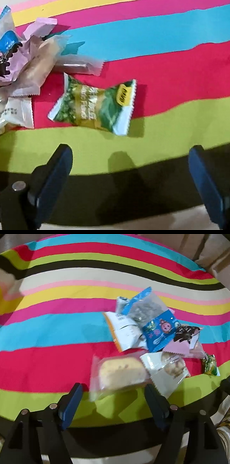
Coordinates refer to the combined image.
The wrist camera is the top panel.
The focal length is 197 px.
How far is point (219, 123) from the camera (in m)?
0.153
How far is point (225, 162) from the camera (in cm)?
13.6
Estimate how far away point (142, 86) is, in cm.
17.9
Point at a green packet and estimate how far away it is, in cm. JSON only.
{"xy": [96, 104], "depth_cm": 15.2}
